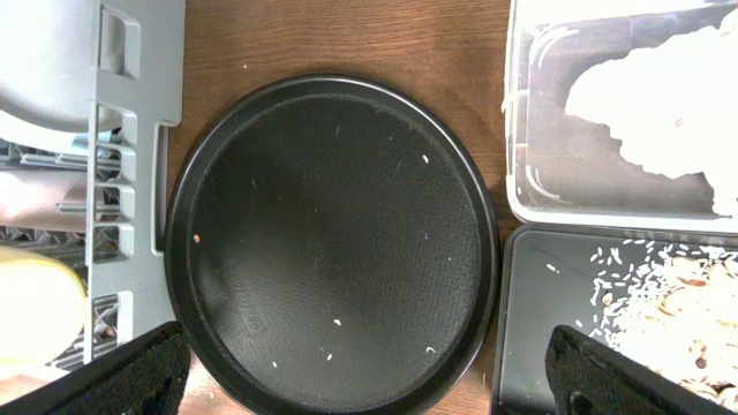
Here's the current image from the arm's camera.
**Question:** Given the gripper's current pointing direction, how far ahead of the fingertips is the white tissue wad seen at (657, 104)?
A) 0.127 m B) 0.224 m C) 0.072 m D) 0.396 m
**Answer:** B

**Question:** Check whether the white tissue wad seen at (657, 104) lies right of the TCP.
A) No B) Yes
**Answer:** B

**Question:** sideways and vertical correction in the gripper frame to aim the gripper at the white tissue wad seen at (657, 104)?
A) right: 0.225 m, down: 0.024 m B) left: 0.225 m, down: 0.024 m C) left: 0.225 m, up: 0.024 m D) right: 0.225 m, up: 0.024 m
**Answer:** D

